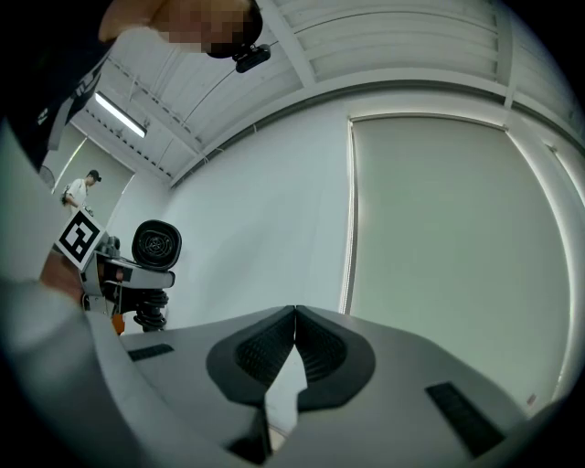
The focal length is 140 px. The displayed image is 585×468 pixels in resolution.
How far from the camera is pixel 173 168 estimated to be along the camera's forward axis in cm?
224.9

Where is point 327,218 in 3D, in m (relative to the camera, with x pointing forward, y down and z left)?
(0.473, -0.058, -0.113)

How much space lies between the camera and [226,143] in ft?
5.07

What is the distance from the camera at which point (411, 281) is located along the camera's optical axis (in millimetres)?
411

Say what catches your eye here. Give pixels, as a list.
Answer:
- high ribbed ceiling (392, 41)

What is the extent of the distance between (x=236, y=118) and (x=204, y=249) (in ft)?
5.36

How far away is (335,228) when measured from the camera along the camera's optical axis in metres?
0.44

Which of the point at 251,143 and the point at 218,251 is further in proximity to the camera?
the point at 251,143

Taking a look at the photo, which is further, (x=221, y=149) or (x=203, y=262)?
(x=221, y=149)

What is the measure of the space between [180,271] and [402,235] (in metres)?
1.35

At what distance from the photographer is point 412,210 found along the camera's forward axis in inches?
19.75

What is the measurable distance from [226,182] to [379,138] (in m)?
1.19

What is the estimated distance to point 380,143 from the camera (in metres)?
0.72

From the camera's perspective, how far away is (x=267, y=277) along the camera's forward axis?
485mm

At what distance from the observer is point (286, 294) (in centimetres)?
42.3

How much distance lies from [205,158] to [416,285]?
105.23 inches

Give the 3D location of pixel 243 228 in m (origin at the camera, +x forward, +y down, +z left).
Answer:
(0.663, -0.033, 0.259)

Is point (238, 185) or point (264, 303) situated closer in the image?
point (264, 303)
